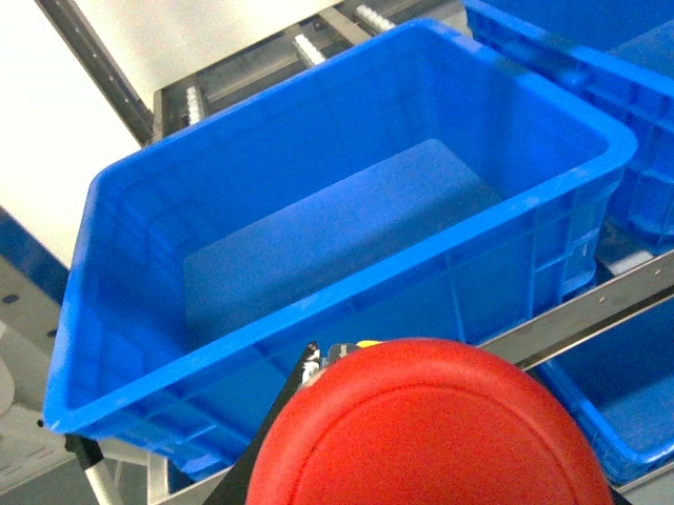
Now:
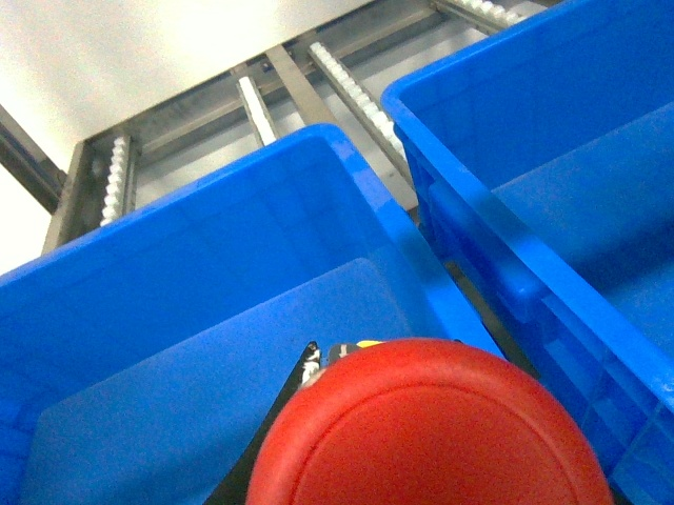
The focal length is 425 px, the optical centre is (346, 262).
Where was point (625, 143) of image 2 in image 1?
[633, 51]
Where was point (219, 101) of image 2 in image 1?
[276, 57]
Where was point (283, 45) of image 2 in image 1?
[334, 7]
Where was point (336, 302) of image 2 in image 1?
[415, 168]
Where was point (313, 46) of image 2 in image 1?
[359, 8]
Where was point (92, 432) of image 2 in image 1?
[230, 266]
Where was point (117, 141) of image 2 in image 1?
[189, 90]
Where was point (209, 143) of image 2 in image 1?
hidden
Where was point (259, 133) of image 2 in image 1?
hidden
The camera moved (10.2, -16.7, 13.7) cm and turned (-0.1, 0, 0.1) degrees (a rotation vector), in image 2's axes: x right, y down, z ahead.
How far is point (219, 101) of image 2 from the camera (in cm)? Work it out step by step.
In image 1: (276, 57)
Lens distortion: small
With the camera's turn undone = (276, 57) rotated by (0.1, 0, -0.1) degrees = (276, 56)
Shift in x = 276 − 219 = 57 px
Pixels from centre = 276 − 346 = -70 px
Depth = (focal length × move right − pixels from centre × move ahead) ÷ shift = (425 × 10.2 − (-70) × 13.7) ÷ 57 = (4335 − (-959)) ÷ 57 = 5294 ÷ 57 = 92.9 cm
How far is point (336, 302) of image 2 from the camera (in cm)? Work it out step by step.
In image 1: (415, 168)
Lens distortion: small
With the camera's turn undone = (415, 168) rotated by (0.1, 0, -0.1) degrees = (415, 167)
Shift in y = 167 − 302 = -135 px
Pixels from centre = 167 − 262 = -95 px
Depth = (focal length × move down − pixels from centre × move ahead) ÷ shift = (425 × (-16.7) − (-95) × 13.7) ÷ (-135) = (-7097.5 − (-1301.5)) ÷ (-135) = -5796 ÷ (-135) = 42.9 cm
